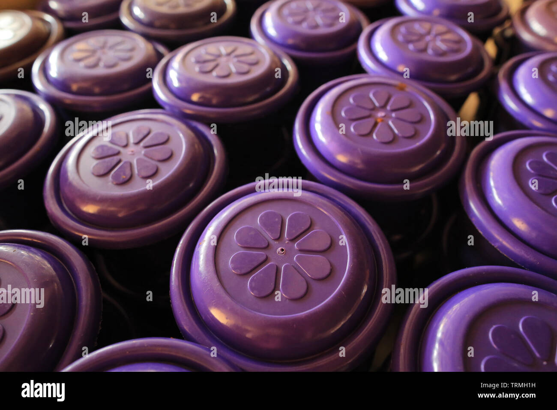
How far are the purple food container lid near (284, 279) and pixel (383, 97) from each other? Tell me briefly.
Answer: The distance is about 13.8 cm.
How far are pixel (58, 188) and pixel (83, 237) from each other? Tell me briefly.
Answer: The distance is about 3.9 cm.
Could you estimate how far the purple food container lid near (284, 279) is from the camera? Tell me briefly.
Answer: Around 20.2 cm.
